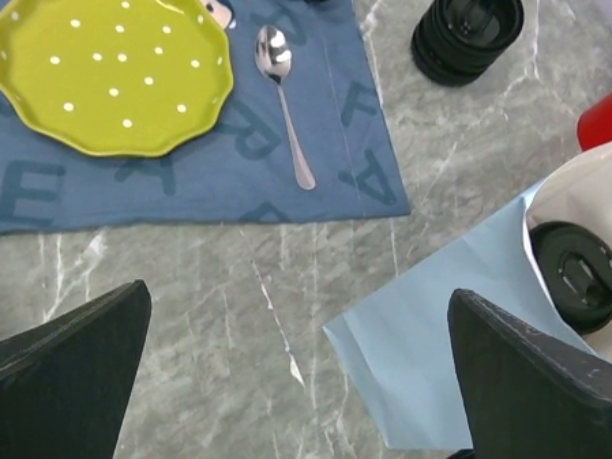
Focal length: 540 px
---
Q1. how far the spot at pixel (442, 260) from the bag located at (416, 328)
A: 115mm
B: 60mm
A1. B

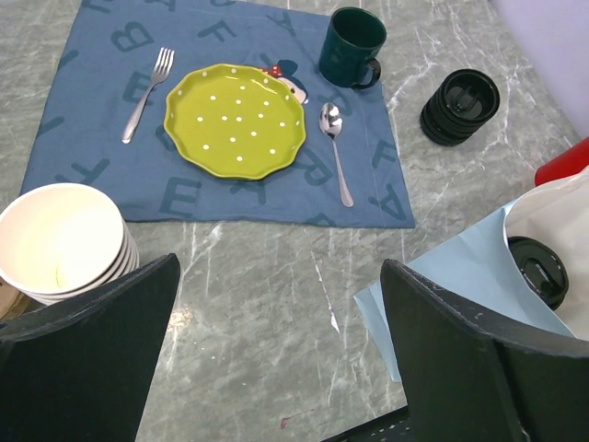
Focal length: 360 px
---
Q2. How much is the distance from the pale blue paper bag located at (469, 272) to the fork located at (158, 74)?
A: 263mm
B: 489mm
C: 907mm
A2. B

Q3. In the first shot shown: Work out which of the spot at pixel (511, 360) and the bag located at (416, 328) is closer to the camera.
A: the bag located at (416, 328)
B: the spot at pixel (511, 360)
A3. B

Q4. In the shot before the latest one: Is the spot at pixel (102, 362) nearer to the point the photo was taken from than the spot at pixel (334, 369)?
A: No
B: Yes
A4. B

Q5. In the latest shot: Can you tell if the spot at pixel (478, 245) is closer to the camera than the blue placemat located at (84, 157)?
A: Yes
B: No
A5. A

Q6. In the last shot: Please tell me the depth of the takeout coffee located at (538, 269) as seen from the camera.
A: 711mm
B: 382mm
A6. B

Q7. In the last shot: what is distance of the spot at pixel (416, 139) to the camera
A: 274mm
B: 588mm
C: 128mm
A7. B

